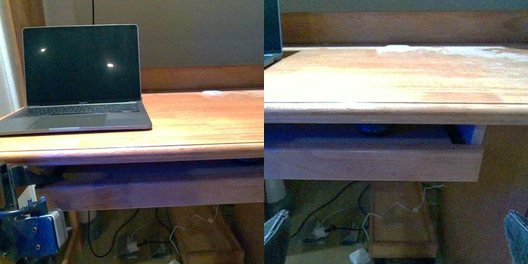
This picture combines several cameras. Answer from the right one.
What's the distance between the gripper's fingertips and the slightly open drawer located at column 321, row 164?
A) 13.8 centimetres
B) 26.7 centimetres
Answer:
B) 26.7 centimetres
